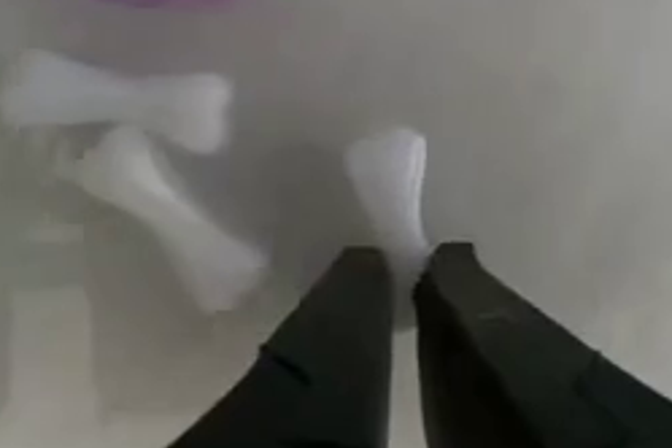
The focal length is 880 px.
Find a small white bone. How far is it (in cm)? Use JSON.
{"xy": [58, 93], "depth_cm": 9.7}
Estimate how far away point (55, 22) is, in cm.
9.7
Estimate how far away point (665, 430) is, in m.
0.063
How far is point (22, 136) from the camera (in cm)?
9.8
